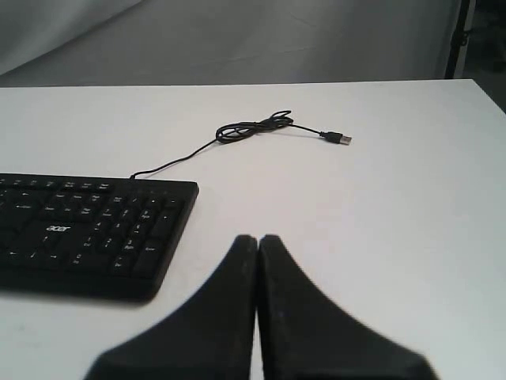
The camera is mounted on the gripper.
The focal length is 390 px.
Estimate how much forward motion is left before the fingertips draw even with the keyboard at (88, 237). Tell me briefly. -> About 18.9cm along the axis.
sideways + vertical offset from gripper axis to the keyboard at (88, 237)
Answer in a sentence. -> It's 13.6cm left and 9.0cm down.
